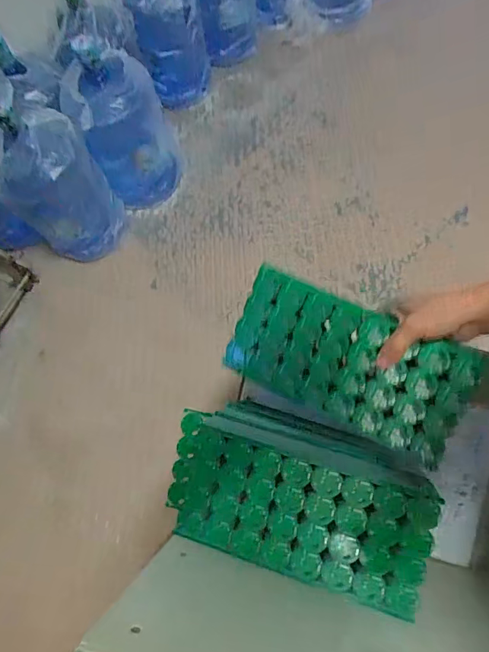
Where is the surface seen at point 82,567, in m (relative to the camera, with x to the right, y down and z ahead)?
(-0.455, 0.681, 1.233)

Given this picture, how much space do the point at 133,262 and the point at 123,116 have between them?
0.394 meters

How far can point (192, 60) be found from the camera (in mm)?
1481

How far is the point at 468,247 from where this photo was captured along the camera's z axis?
4.226 ft

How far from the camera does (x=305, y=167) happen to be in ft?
4.731

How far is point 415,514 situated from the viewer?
45.1 centimetres

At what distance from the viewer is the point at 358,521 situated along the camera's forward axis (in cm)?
46.3

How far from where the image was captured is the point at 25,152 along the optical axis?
1040mm

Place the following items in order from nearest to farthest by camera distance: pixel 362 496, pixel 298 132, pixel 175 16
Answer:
pixel 362 496
pixel 175 16
pixel 298 132

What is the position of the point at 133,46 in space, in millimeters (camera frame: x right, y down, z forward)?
(-293, -739, 1158)

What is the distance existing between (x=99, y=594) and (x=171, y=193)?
47.38 inches

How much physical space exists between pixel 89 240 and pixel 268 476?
1027 mm

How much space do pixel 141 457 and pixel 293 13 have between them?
1.558m

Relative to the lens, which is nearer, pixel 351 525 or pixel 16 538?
pixel 351 525

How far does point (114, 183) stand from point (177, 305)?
400mm

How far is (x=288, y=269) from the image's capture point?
128.8 cm

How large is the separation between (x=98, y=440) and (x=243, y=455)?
0.679m

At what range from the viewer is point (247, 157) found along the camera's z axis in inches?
58.36

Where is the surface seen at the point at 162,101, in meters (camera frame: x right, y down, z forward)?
(-0.281, -0.773, 1.505)

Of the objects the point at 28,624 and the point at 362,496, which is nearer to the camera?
the point at 362,496

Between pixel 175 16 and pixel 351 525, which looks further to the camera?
pixel 175 16

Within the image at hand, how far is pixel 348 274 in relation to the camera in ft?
4.069

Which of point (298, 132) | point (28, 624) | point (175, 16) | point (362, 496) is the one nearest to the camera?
point (362, 496)
